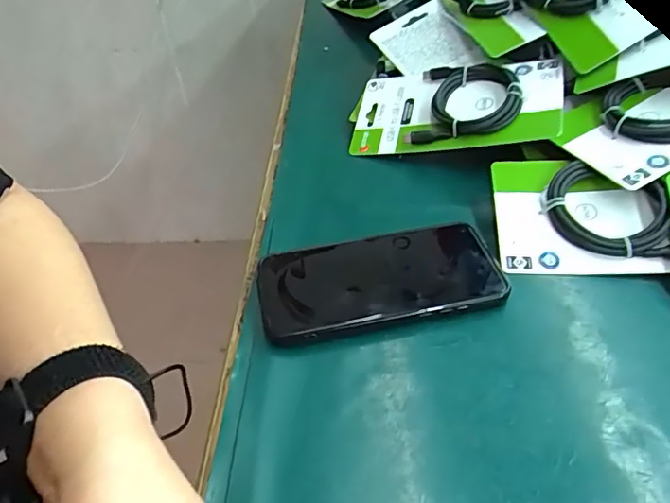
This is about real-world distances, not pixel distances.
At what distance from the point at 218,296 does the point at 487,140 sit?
1.06m

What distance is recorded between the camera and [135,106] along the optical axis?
1313mm

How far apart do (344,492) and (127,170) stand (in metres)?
1.35

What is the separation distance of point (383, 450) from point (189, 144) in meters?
1.24

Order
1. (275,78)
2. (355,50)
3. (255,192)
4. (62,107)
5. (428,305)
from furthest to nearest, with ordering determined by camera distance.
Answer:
(255,192)
(62,107)
(275,78)
(355,50)
(428,305)

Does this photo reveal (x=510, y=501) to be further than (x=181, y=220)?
No

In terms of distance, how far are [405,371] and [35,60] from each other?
4.285 ft

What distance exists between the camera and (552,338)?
0.33 meters

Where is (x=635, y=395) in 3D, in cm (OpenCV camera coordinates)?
(16.6, 8.0, 29.9)

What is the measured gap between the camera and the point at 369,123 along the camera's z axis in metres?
0.51

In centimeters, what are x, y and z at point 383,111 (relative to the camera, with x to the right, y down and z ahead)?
(4.6, -13.3, 51.1)

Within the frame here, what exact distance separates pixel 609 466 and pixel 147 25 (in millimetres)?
1192

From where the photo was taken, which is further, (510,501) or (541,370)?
(541,370)

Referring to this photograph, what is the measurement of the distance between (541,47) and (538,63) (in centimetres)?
4.3

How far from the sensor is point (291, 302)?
34.2cm

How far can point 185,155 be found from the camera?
142.1cm

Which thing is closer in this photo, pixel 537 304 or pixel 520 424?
pixel 520 424

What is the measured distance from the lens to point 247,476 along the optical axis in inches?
10.89

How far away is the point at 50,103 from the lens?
4.318 feet

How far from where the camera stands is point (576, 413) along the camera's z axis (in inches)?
11.50

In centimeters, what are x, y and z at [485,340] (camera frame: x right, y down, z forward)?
(9.3, 5.5, 33.2)

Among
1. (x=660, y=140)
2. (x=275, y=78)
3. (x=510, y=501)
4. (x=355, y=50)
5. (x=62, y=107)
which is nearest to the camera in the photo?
(x=510, y=501)

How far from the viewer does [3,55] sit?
125.1 cm
